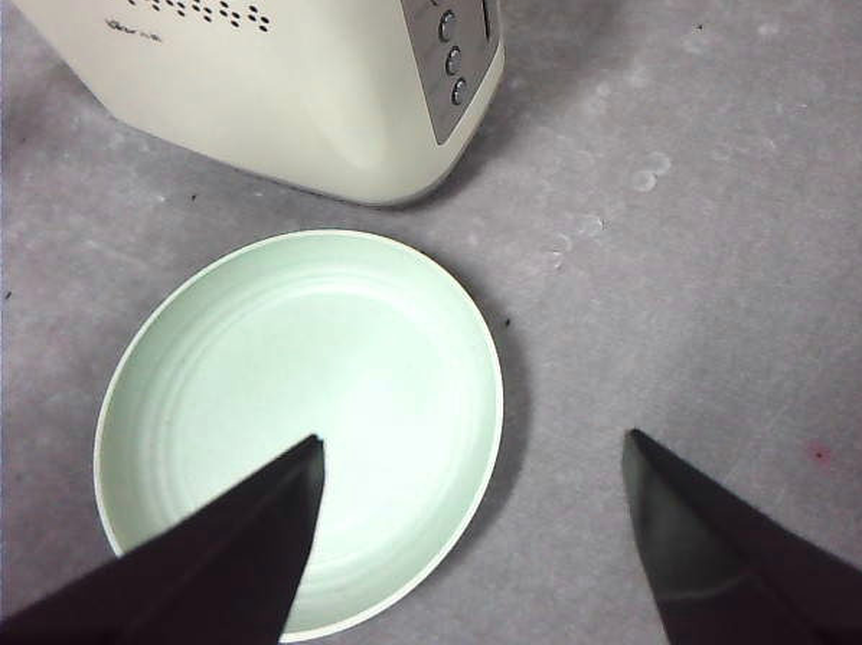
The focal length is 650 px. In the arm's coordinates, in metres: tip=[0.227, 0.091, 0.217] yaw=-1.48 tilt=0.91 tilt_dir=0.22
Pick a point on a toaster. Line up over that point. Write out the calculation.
Toaster: pixel (338, 75)
Spot straight below the gripper: (542, 585)
Gap right in the picture ≈ -0.071 m
Gap up in the picture ≈ 0.187 m
Picture right, in the arm's axes = (cos(yaw), sin(yaw)) = (cos(-1.48), sin(-1.48)) = (0.091, -0.996)
Picture up, in the arm's axes = (-sin(yaw), cos(yaw)) = (0.996, 0.091)
Move = gap right · picture right + gap up · picture up = -0.071 · (0.091, -0.996) + 0.187 · (0.996, 0.091) = (0.180, 0.088) m
Goal = tip + move = (0.227, 0.091) + (0.180, 0.088) = (0.407, 0.179) m
Length of the move = √(0.180² + 0.088²) = 0.200 m
Lined up to begin with (within 0.02 m)? 0.200 ≥ 0.02, so no
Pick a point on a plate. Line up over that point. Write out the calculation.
Plate: pixel (338, 336)
Spot straight below the gripper: (542, 585)
Gap right in the picture ≈ -0.105 m
Gap up in the picture ≈ 0.124 m
Picture right, in the arm's axes = (cos(yaw), sin(yaw)) = (cos(-1.48), sin(-1.48)) = (0.091, -0.996)
Picture up, in the arm's axes = (-sin(yaw), cos(yaw)) = (0.996, 0.091)
Move = gap right · picture right + gap up · picture up = -0.105 · (0.091, -0.996) + 0.124 · (0.996, 0.091) = (0.114, 0.116) m
Goal = tip + move = (0.227, 0.091) + (0.114, 0.116) = (0.341, 0.207) m
Length of the move = √(0.114² + 0.116²) = 0.163 m
Lined up to begin with (within 0.02 m)? 0.163 ≥ 0.02, so no
